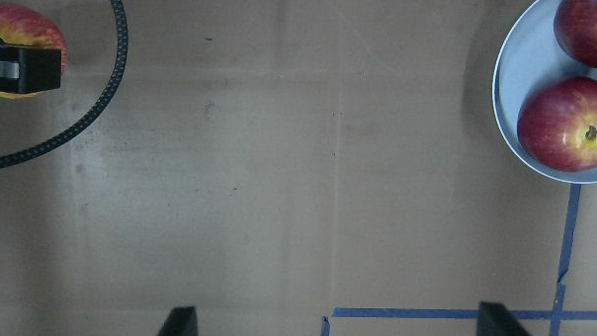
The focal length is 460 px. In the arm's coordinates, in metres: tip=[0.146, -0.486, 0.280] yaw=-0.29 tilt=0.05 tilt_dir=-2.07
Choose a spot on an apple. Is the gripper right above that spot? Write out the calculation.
Apple: pixel (585, 16)
Spot straight below the gripper: (317, 171)
Gap right in the picture ≈ 0.208 m
Gap up in the picture ≈ 0.130 m
Picture right, in the arm's axes = (cos(yaw), sin(yaw)) = (cos(-0.29), sin(-0.29)) = (0.958, -0.286)
Picture up, in the arm's axes = (-sin(yaw), cos(yaw)) = (0.286, 0.958)
Move = gap right · picture right + gap up · picture up = 0.208 · (0.958, -0.286) + 0.130 · (0.286, 0.958) = (0.236, 0.065) m
Goal = tip + move = (0.146, -0.486) + (0.236, 0.065) = (0.382, -0.421) m
Distance to move = √(0.236² + 0.065²) = 0.245 m
Lined up (within 0.02 m)? 0.245 ≥ 0.02, so no
